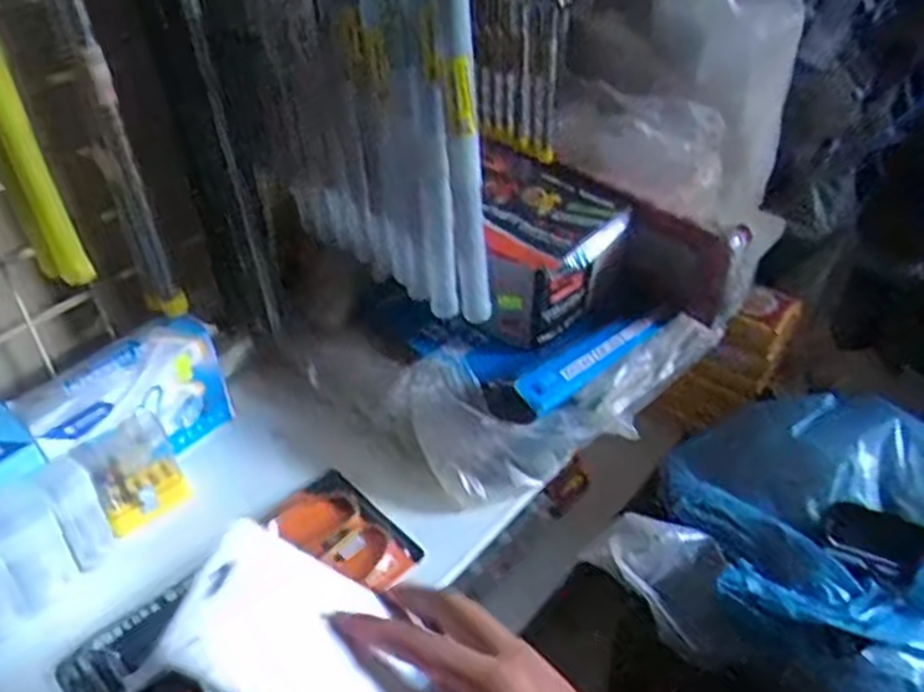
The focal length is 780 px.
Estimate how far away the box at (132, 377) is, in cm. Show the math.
Edge pixels: (28, 436), (213, 331)
Real span ≈ 16.1 cm
Span in pixels = √((213 - 28)² + (436 - 331)²) = 213 px
Depth = focal length · real span / span in pixels = 780 · 16.1 / 213 = 59.0 cm
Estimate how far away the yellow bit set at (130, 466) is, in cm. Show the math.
Edge pixels: (109, 430), (158, 517)
Real span ≈ 7.3 cm
Span in pixels = √((158 - 109)² + (517 - 430)²) = 100 px
Depth = focal length · real span / span in pixels = 780 · 7.3 / 100 = 56.9 cm
